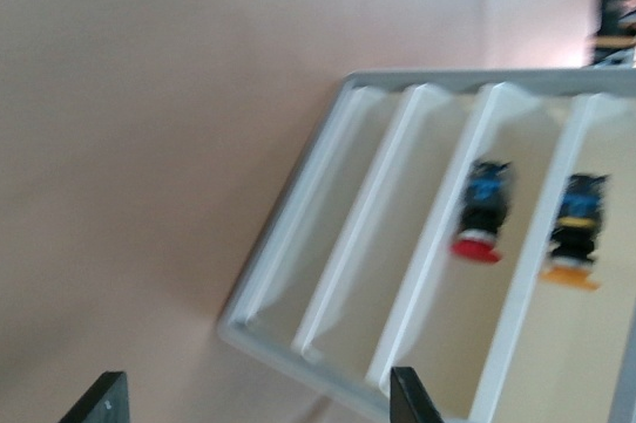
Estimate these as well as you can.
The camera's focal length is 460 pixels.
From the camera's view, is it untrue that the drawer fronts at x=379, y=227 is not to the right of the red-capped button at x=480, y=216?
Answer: no
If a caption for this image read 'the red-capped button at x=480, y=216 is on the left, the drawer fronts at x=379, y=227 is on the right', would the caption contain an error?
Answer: yes
